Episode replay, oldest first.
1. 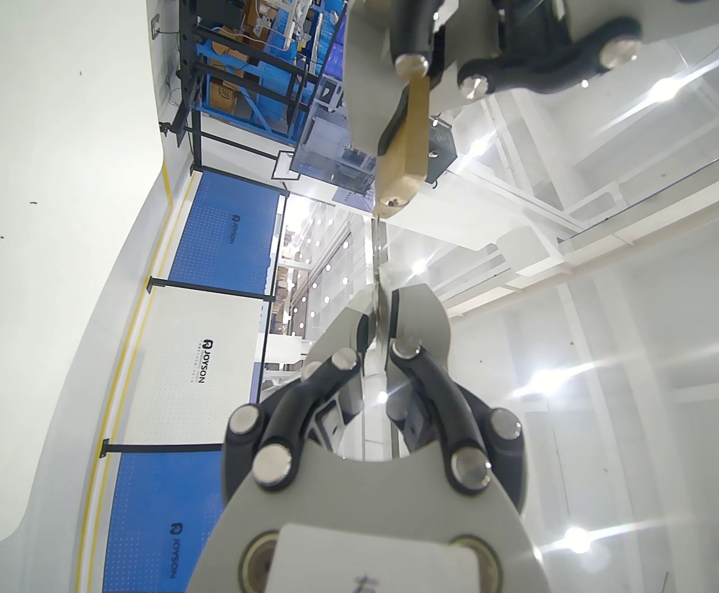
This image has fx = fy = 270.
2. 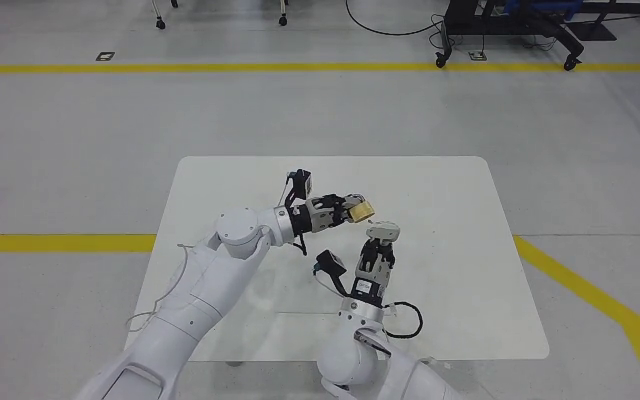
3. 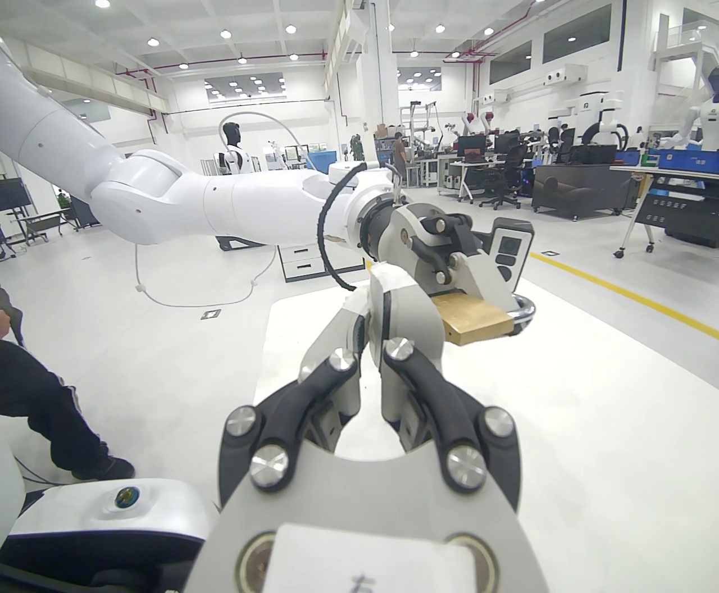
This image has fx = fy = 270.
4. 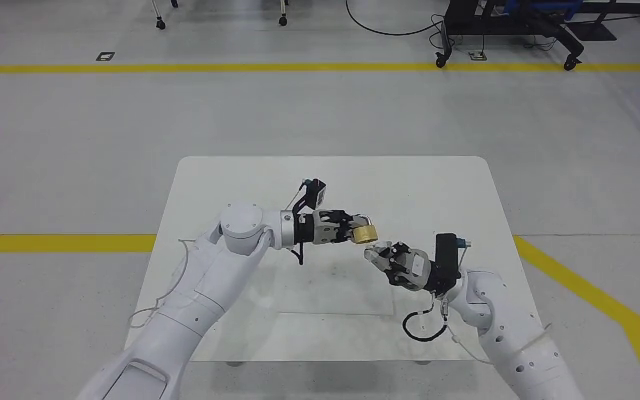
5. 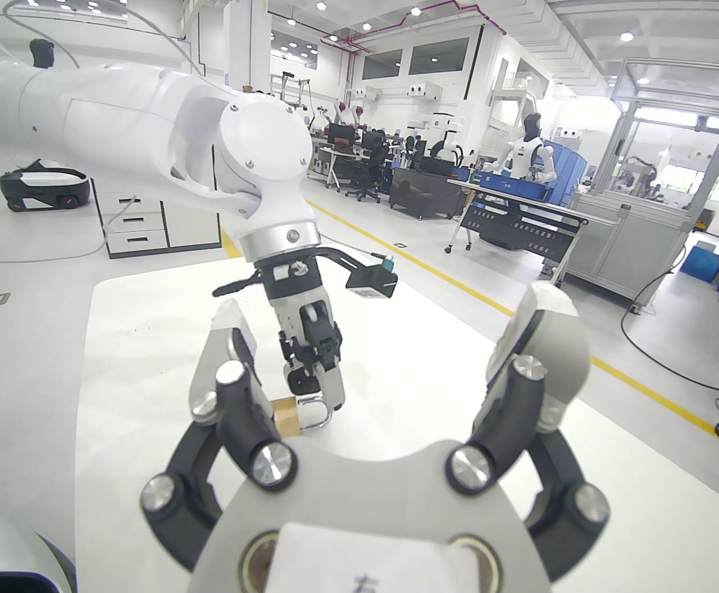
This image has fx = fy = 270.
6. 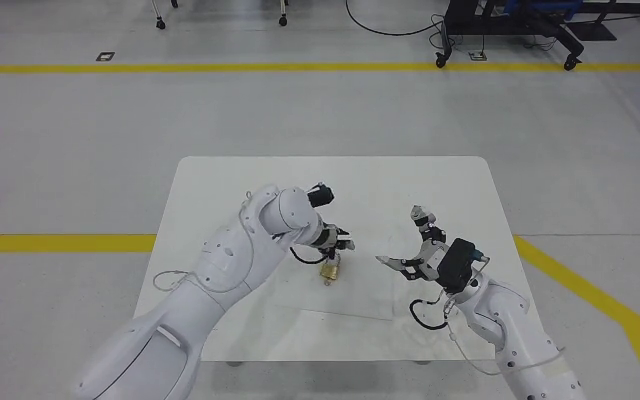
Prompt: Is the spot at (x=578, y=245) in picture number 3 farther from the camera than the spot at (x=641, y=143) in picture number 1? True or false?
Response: false

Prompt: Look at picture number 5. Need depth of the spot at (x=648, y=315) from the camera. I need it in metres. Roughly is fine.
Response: 2.2m

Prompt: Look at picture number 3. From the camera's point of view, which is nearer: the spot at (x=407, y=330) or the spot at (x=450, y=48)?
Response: the spot at (x=407, y=330)

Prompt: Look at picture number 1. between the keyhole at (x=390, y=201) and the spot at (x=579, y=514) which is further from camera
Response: the spot at (x=579, y=514)

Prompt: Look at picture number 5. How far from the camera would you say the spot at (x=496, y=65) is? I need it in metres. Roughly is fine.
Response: 4.9m

